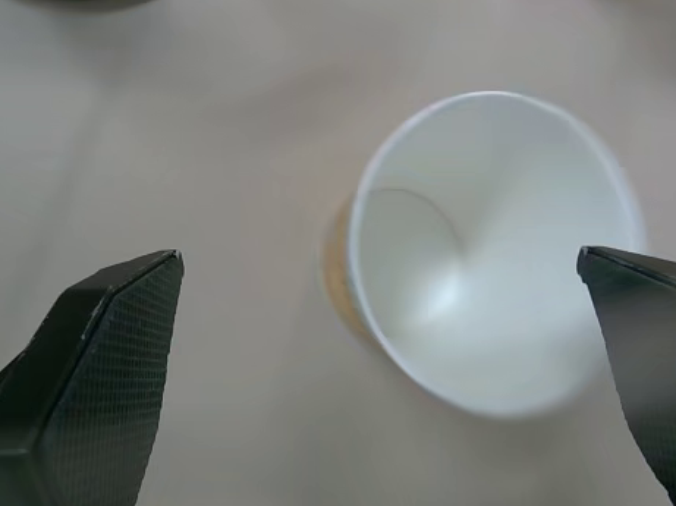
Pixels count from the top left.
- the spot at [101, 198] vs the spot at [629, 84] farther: spot at [629, 84]
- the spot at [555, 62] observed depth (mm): 247
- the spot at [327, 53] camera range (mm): 220
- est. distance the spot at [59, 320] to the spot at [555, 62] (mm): 237
